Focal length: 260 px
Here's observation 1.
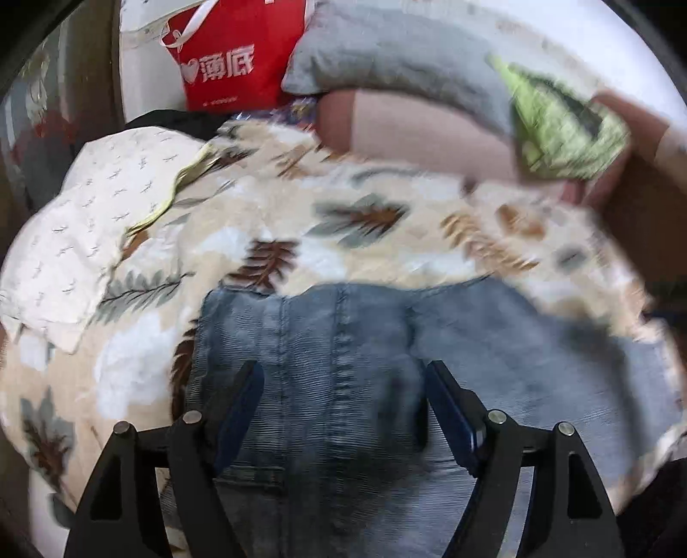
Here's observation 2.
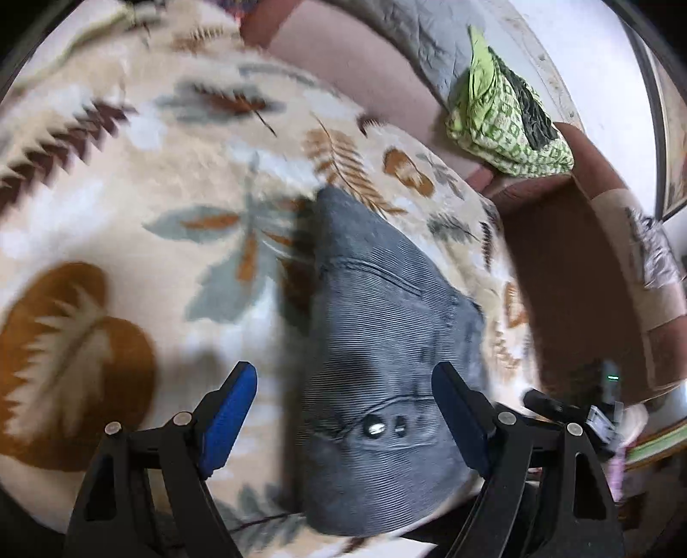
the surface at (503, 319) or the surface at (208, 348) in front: The surface at (208, 348).
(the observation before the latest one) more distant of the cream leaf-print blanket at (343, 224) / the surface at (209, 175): The surface at (209, 175).
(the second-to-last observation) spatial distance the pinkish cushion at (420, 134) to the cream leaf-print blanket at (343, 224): 39 centimeters.
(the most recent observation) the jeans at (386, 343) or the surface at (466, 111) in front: The jeans at (386, 343).
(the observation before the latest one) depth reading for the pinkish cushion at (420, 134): 51 centimeters.
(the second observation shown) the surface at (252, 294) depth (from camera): 17 centimeters.
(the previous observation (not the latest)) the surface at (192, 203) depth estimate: 34 centimeters.
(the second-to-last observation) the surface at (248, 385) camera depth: 9 centimeters.
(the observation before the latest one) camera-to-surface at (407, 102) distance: 48 centimeters.
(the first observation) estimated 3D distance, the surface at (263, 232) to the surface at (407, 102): 48 centimeters.
